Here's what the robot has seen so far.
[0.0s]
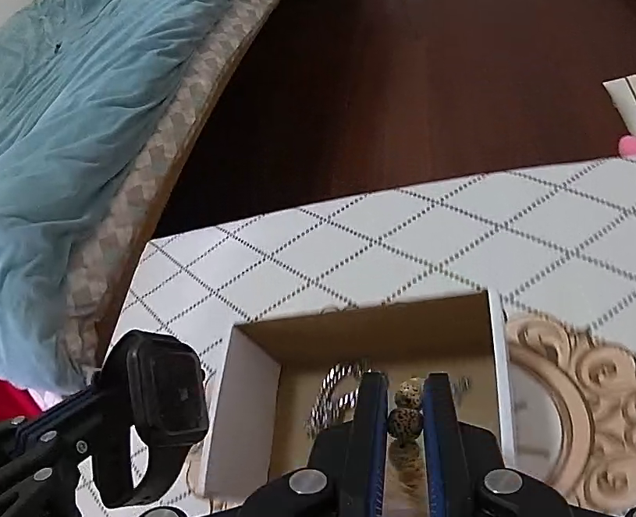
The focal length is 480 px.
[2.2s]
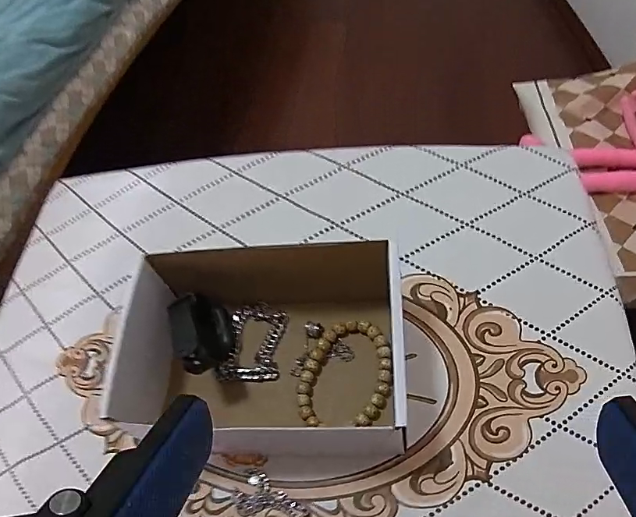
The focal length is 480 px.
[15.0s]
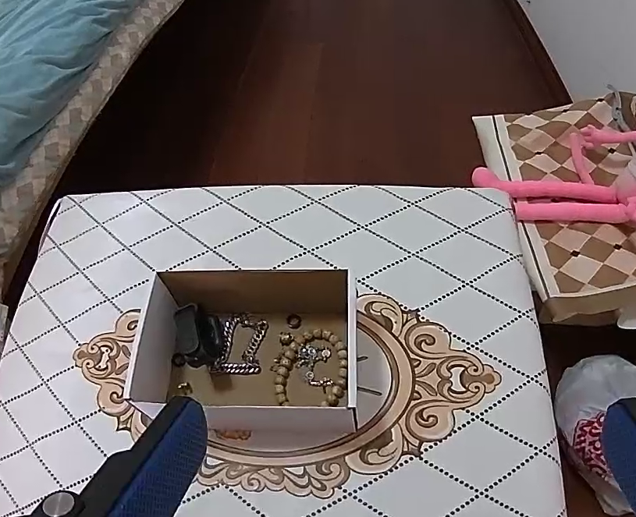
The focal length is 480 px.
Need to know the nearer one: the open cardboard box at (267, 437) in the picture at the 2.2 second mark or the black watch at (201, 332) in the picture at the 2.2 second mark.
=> open cardboard box
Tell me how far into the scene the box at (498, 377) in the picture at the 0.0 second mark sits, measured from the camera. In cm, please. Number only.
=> 22.7
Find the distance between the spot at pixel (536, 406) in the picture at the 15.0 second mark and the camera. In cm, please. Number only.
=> 37.9
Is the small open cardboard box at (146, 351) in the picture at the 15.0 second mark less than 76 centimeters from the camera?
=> yes
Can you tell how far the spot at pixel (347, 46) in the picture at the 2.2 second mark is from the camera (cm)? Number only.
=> 139.5
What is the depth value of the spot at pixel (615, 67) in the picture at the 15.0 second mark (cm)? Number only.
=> 91.7
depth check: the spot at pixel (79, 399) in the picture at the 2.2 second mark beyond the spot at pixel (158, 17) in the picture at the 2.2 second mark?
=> no
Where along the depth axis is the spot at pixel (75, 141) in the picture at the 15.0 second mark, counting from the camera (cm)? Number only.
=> 75.2
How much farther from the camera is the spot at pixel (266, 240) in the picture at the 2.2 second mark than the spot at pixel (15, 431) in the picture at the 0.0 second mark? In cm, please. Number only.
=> 25.4
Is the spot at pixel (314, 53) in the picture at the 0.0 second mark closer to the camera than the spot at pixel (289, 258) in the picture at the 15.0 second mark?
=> no
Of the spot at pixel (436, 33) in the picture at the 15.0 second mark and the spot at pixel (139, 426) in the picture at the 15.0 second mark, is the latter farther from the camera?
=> no
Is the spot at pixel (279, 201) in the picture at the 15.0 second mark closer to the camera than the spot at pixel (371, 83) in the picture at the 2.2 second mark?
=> yes
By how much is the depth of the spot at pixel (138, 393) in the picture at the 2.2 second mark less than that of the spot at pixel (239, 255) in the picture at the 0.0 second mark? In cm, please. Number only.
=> 17.5
